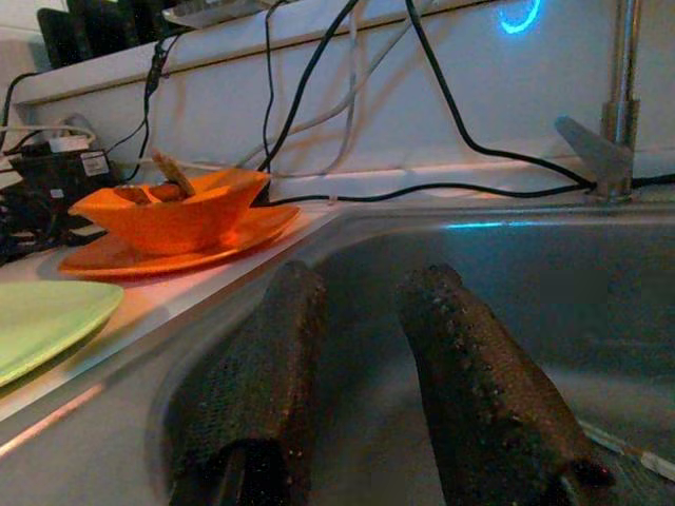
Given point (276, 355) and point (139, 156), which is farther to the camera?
point (139, 156)

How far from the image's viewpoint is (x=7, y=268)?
1.505 feet

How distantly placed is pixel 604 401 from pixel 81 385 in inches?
16.46

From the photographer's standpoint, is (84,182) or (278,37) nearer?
(278,37)

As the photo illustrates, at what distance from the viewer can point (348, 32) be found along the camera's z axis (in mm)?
469

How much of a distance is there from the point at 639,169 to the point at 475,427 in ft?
1.530

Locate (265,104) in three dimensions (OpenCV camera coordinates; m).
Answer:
(-0.092, -0.187, 0.543)

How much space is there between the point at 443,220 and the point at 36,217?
551mm

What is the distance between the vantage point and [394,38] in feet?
1.505

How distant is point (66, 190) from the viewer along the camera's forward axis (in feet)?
2.004

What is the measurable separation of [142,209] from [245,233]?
3.91 inches

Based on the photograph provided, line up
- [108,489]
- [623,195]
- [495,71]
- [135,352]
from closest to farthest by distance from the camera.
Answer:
[108,489]
[135,352]
[623,195]
[495,71]

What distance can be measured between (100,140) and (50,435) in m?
0.651

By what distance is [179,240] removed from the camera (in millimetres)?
386

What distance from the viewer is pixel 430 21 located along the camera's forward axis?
0.442 metres

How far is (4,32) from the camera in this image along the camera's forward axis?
0.722 m

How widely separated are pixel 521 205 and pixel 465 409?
0.403 meters

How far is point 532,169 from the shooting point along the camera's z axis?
1.460 feet

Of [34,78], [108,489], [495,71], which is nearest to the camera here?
[108,489]

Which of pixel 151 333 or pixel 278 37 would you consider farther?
pixel 278 37

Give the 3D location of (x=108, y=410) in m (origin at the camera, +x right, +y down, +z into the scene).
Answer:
(-0.100, 0.071, 0.184)

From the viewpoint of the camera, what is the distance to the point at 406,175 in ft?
1.667

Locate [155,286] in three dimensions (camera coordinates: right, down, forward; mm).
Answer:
(-148, 30, 345)
